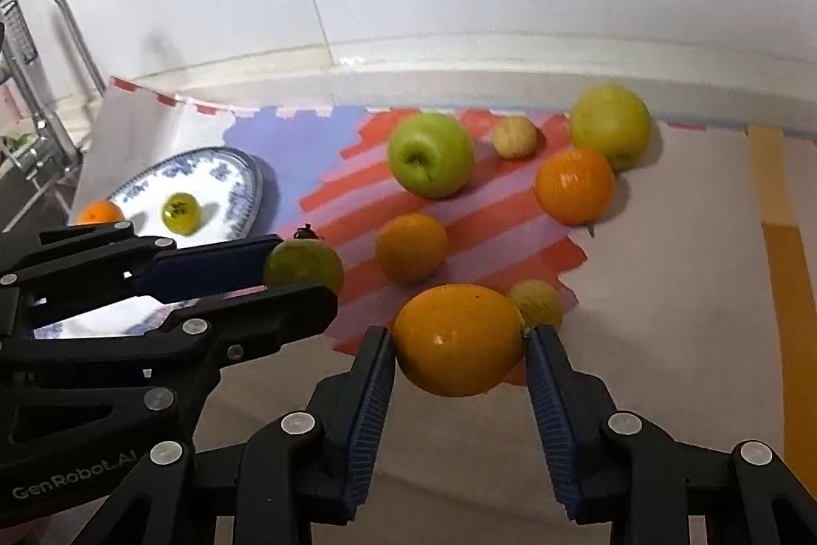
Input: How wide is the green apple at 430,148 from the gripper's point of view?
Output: roughly 4.8 cm
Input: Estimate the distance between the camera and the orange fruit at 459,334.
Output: Roughly 11.0 cm from the viewpoint.
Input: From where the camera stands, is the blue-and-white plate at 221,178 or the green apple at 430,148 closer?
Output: It's the green apple.
